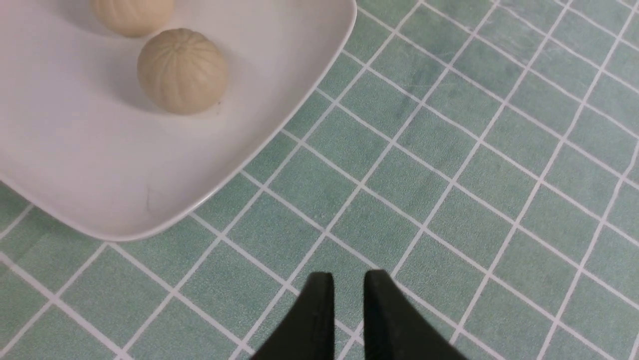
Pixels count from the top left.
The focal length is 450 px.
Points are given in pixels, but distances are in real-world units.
A straight line from pixel (480, 196) to pixel (351, 42) would be 147 mm long.
For pixel (382, 288) versus pixel (586, 211), closer to the camera is pixel (382, 288).
From the lens, pixel (113, 87) is about 296 mm away.
From where the picture was taken, the plate at (75, 165) is about 273 mm away.
Pixel (351, 42) appears at a camera distance of 340 mm.
The vector from the plate at (75, 165) to pixel (113, 87) has a length of 58 mm.
